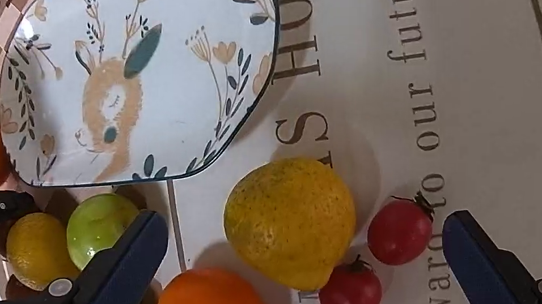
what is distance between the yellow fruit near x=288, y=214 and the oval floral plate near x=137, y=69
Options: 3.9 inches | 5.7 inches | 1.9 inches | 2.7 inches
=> 5.7 inches
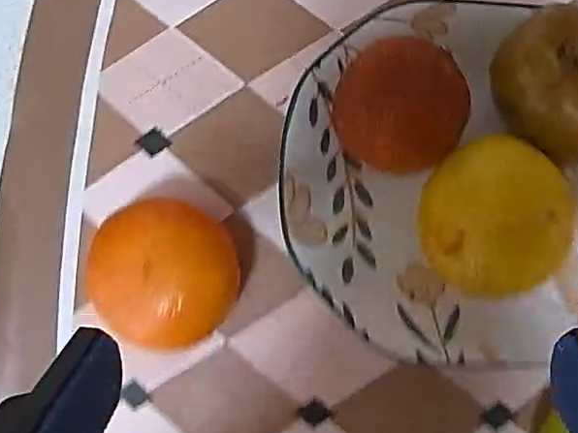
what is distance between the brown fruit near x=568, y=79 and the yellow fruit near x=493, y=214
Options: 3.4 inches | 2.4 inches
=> 2.4 inches
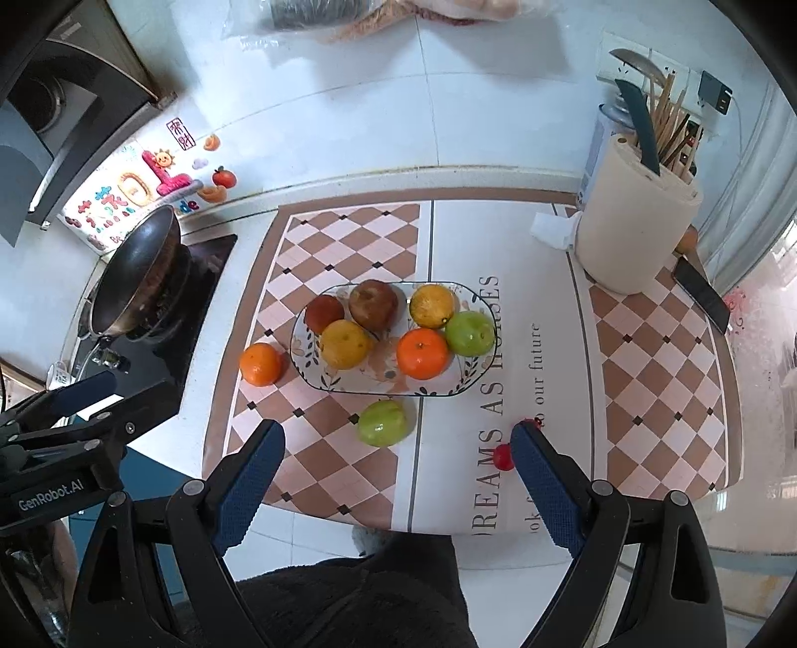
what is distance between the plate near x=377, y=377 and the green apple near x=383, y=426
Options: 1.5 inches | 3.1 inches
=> 3.1 inches
